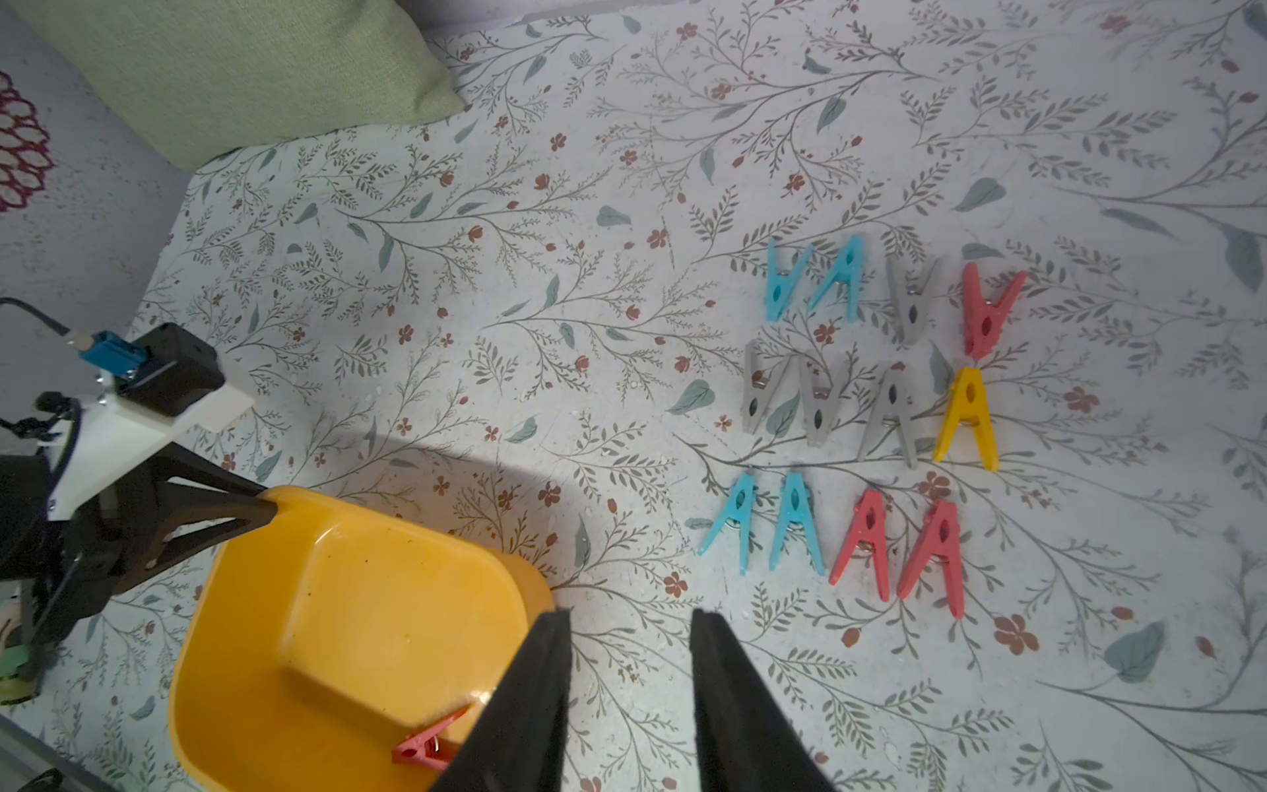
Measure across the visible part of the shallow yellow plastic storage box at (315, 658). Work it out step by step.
Actual size ~ 18.5 cm
Edge pixels: (194, 619), (460, 705)
Apparent size = sqrt((460 - 194)**2 + (705 - 619)**2) = 280 px
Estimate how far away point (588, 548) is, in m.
0.307
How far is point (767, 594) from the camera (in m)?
0.271
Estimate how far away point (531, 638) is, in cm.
8.3
